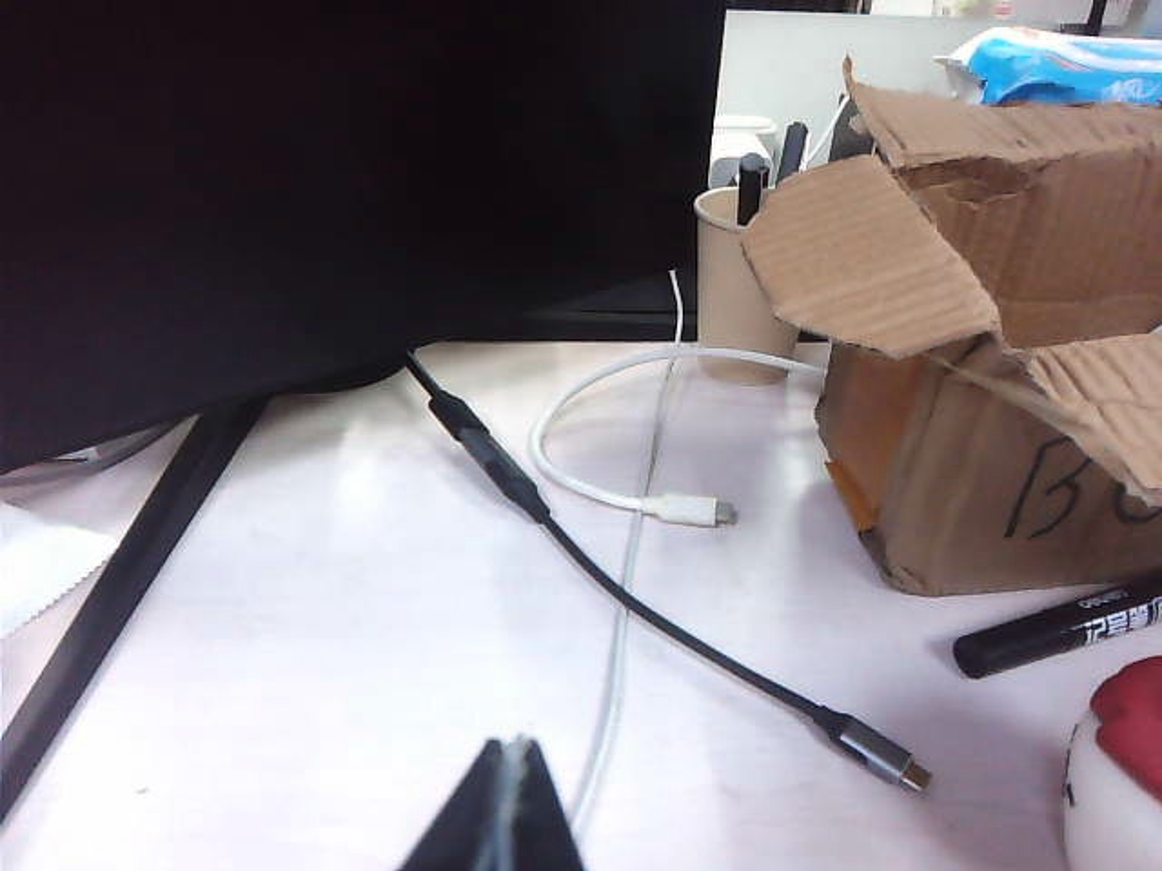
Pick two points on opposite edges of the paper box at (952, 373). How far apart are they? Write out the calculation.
True span ≈ 19.5 cm
Opposite edges: (952, 102), (952, 592)
Span in pixels = 592 - 102 = 490 px
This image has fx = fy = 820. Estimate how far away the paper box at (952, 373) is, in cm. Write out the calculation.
Distance from the camera = focal length * true span / span in pixels = 820 * 19.5 / 490 = 32.6 cm
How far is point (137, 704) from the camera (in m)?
0.272
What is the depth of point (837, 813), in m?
0.245
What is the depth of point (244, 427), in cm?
41.2
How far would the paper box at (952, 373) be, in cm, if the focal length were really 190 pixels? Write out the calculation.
Distance from the camera = focal length * true span / span in pixels = 190 * 19.5 / 490 = 7.6 cm
